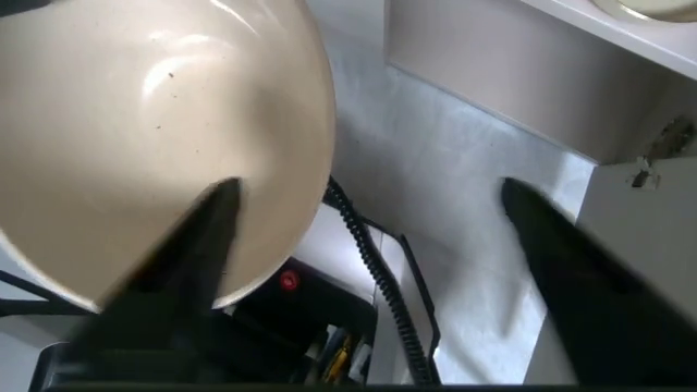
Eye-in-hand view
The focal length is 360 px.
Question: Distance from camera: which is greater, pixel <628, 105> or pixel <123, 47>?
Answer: Pixel <628, 105>

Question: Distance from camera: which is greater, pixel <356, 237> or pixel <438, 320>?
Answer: Pixel <438, 320>

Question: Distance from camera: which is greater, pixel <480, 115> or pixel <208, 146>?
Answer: Pixel <480, 115>

